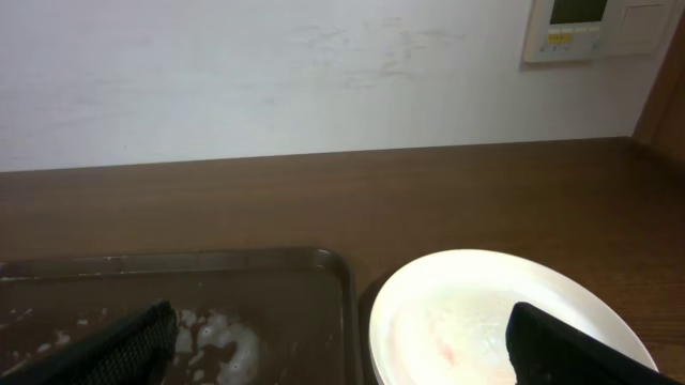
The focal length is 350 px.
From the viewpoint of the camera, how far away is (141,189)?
1.817 feet

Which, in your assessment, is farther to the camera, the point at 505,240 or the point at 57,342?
the point at 505,240

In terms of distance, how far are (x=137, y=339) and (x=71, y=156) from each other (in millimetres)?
712

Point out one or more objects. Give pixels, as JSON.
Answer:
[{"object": "top plate", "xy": [503, 322]}]

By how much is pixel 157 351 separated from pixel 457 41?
599 mm

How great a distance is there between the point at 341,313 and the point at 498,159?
0.415 metres

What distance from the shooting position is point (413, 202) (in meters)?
0.476

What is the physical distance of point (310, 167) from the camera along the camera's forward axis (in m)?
0.597

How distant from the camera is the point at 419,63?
0.576 meters

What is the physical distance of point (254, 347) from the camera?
0.285m

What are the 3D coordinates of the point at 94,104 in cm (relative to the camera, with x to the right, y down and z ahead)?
(-41.6, -14.8, 58.5)

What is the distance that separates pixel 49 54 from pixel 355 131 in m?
0.507

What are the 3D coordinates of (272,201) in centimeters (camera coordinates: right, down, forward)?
(-9.6, 1.5, 49.8)

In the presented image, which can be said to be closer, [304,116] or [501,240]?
[501,240]

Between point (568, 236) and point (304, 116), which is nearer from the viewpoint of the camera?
point (568, 236)

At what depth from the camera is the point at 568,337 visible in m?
0.071

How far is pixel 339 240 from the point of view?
1.347 feet

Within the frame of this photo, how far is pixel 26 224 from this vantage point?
0.479m
